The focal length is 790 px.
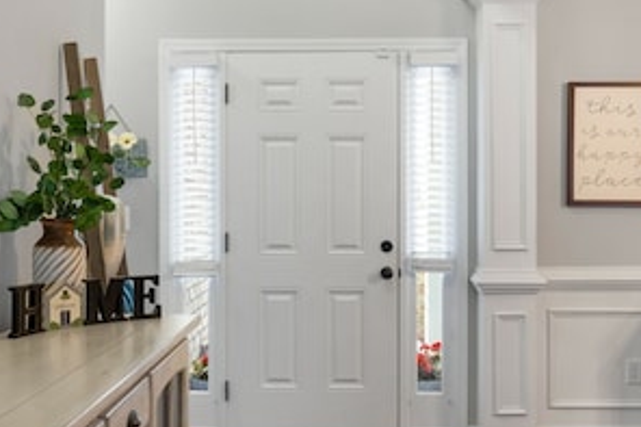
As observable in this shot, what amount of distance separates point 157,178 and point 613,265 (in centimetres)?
249

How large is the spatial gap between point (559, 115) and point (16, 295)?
3142mm

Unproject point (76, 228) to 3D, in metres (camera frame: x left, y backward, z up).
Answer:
(0.69, -2.23, -0.04)

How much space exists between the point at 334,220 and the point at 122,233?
1662 millimetres

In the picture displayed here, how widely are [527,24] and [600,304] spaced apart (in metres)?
1.53

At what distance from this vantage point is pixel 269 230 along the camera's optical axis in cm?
423

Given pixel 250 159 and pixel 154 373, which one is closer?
pixel 154 373

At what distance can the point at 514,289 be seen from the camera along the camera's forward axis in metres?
4.06

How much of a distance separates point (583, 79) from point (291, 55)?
1.58 meters

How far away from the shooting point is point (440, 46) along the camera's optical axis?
4.22 meters

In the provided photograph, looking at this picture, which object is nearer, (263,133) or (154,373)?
(154,373)

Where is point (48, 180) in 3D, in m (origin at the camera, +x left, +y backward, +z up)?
(0.76, -2.20, 0.09)

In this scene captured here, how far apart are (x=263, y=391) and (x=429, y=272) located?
43.3 inches

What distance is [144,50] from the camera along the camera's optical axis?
4.22 meters

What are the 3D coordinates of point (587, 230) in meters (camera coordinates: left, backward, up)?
(-1.44, -4.27, -0.09)

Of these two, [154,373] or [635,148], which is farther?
[635,148]

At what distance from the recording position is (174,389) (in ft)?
7.14

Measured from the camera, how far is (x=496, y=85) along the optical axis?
4073mm

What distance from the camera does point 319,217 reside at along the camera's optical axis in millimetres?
4231

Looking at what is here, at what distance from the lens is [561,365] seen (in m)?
4.27

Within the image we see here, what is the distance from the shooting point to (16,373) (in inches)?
63.1
